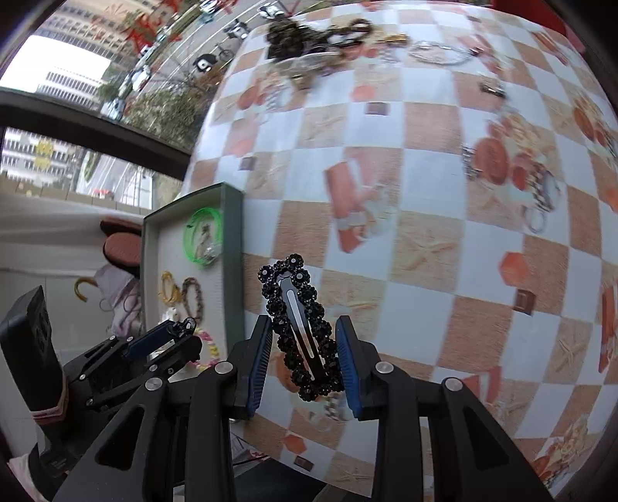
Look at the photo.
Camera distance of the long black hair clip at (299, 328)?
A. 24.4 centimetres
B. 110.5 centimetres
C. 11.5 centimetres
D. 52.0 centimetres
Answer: C.
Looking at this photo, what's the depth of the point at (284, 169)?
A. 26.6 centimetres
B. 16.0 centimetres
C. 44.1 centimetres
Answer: A.
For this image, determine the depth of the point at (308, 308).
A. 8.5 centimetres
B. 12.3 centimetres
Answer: B.
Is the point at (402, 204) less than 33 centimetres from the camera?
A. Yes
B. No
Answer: A.
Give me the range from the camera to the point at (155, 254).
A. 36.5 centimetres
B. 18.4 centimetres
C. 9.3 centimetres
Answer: A.
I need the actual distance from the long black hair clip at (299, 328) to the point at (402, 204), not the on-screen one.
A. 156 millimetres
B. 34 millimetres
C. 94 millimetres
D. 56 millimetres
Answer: A.
